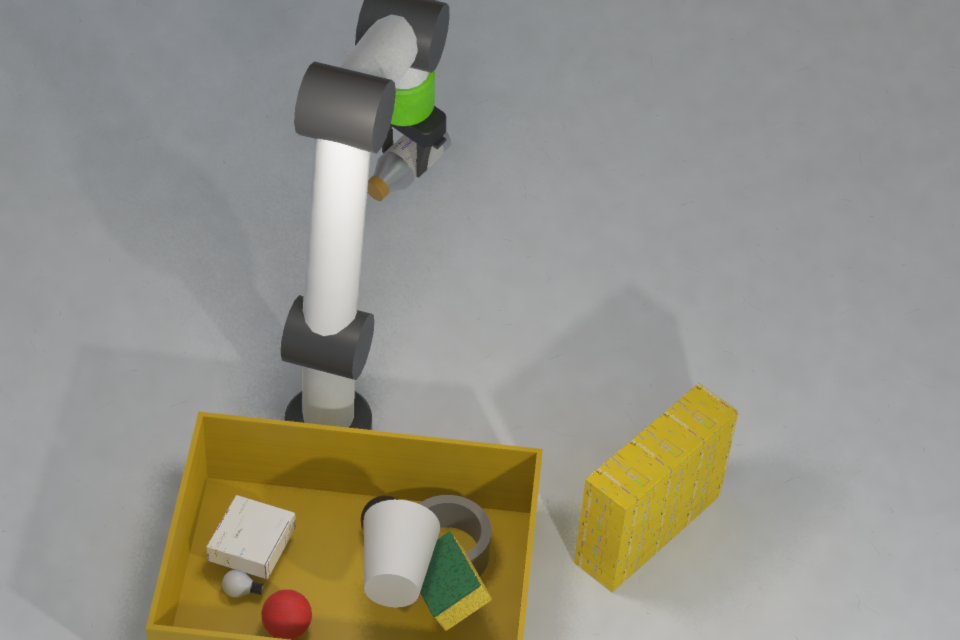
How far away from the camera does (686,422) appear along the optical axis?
2452 mm

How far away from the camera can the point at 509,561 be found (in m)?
2.51

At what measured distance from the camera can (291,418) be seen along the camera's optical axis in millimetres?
2592

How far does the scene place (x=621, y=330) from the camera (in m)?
2.76

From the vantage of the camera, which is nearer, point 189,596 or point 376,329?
point 189,596

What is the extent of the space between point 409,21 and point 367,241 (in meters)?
0.50

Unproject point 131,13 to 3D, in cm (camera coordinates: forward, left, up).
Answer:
(312.1, 50.6, 44.5)

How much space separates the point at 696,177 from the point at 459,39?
0.42 m

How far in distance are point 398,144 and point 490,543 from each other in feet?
1.67

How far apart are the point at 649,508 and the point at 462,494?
24.3 cm

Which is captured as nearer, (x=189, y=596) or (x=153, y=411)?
(x=189, y=596)

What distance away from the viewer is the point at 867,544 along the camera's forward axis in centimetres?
255.2

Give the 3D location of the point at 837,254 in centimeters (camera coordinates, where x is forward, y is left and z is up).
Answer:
(286.7, -47.7, 8.7)

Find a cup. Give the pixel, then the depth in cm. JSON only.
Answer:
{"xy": [397, 550], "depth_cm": 233.9}

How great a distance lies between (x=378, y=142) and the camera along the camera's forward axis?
2.30 metres

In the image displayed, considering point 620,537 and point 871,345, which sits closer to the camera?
point 620,537

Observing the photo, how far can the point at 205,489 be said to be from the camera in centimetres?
255.5

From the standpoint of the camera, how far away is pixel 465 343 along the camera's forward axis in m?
2.73
